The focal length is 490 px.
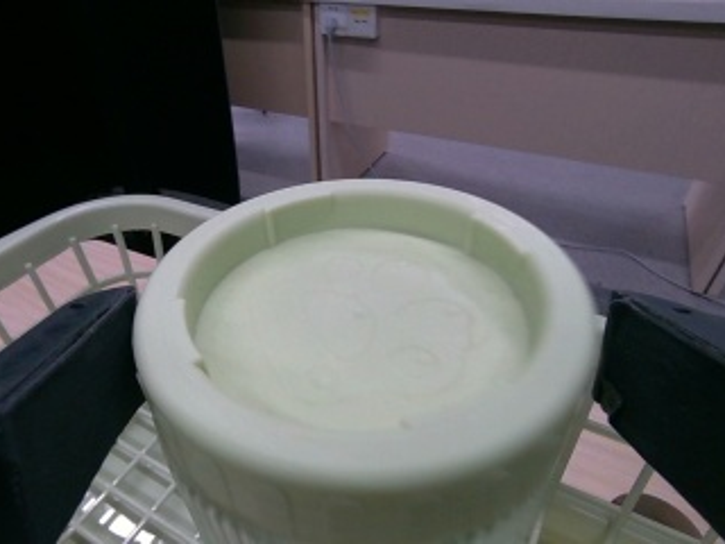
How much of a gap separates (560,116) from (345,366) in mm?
1350

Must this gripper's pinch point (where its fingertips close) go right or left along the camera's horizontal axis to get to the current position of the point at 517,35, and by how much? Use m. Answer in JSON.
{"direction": "right", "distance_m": 0.366}

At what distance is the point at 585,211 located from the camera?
177.9 centimetres

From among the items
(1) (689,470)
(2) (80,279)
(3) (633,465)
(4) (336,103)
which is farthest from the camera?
(4) (336,103)

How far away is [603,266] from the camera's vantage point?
5.081 feet

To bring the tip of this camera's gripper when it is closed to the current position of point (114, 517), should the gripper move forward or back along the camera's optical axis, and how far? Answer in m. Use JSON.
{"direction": "forward", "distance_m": 0.142}

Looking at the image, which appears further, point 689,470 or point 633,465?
point 633,465

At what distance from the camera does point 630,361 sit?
0.086 metres

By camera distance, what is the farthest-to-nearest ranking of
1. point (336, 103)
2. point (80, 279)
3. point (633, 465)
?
1. point (336, 103)
2. point (80, 279)
3. point (633, 465)

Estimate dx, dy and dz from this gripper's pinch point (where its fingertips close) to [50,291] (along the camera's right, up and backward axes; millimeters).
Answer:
(-294, -12, -328)

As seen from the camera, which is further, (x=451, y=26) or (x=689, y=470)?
(x=451, y=26)

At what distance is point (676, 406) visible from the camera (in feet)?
0.257

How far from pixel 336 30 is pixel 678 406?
1454 mm

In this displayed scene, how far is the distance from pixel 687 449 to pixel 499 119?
4.464ft

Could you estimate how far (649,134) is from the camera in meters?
1.228

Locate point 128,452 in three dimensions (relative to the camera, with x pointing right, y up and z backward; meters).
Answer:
(-0.140, -0.108, -0.282)

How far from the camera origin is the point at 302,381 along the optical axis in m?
0.078

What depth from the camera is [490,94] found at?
1.300 metres

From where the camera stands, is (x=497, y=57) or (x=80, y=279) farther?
(x=497, y=57)

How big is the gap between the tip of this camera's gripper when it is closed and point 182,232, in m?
0.203

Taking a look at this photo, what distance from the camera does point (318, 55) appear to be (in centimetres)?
141.6

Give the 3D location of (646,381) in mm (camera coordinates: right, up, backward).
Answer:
(45, -18, -83)

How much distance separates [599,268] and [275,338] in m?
1.619

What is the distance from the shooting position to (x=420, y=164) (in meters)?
2.048

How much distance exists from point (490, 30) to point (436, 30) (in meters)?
0.133

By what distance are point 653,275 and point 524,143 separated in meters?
0.574

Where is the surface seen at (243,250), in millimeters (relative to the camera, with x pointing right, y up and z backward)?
(-25, 4, -99)
